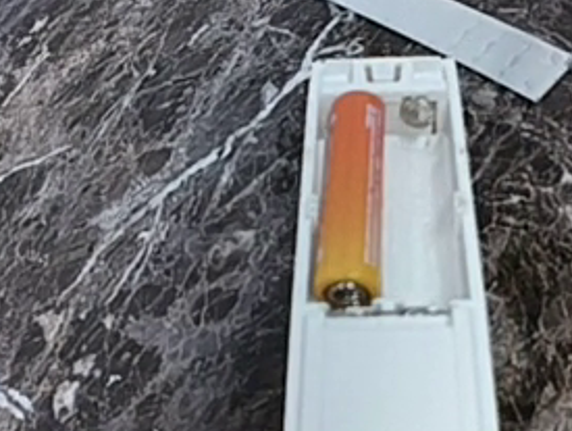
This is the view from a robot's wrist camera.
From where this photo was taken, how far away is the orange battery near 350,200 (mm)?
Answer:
115 millimetres
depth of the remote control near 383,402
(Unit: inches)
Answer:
3.6 inches
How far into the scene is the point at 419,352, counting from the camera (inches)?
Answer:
3.8 inches
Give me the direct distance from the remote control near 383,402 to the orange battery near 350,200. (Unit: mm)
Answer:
36 millimetres
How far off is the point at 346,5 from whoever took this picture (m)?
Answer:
0.328 metres
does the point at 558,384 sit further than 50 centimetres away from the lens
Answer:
No
